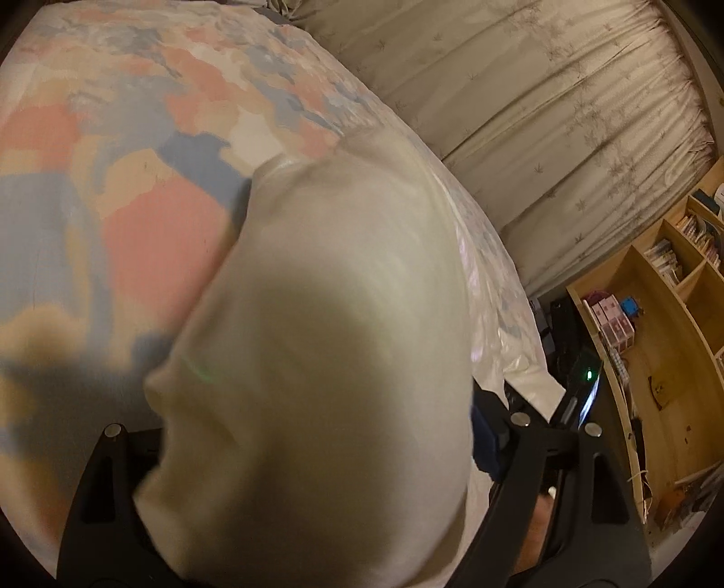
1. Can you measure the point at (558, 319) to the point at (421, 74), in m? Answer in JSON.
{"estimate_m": 1.62}
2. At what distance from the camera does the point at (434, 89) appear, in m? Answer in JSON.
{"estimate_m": 1.24}
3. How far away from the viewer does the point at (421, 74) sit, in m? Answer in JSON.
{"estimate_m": 1.21}
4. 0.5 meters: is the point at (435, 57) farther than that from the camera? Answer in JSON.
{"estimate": true}
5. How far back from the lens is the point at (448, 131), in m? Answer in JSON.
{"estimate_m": 1.37}
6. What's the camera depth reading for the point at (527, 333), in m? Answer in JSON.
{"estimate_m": 0.86}
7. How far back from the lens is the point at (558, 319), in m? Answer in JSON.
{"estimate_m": 1.34}
